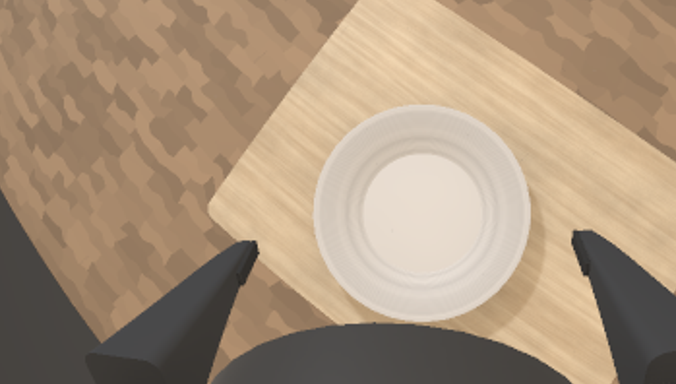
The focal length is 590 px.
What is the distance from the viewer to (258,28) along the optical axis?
0.452 metres

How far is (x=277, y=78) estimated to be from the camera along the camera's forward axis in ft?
1.459

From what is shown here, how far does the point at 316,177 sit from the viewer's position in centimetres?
43.1

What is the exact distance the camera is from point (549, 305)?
0.385 meters

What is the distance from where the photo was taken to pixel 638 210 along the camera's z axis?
37.2cm

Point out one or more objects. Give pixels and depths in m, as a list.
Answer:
- plate [421, 212]: 0.406 m

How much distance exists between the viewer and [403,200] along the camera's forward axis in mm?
410

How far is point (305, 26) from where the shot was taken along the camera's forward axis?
442 millimetres

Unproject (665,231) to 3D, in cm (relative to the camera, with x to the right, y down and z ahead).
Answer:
(22.3, 3.4, 36.6)

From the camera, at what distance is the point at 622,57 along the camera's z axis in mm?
381

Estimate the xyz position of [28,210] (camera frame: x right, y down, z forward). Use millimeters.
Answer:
(-285, 27, 499)
